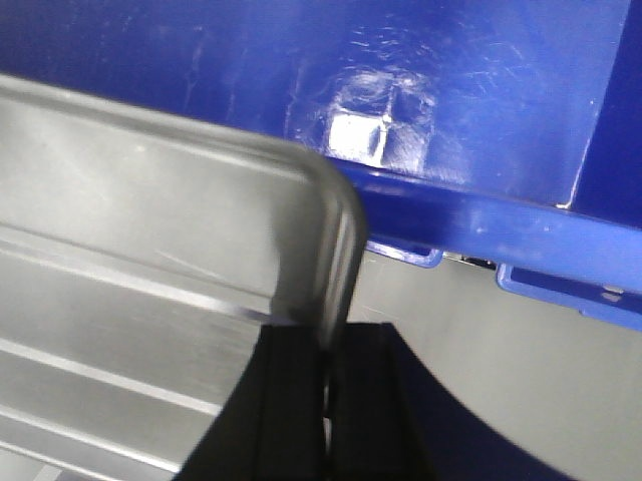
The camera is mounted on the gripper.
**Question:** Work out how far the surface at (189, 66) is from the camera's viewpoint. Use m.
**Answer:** Around 0.292 m.

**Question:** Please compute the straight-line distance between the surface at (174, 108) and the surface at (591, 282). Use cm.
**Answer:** Around 24.6 cm.

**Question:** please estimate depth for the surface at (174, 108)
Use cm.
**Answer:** Around 29.8 cm.

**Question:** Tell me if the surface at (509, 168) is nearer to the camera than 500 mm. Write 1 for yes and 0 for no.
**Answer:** 1

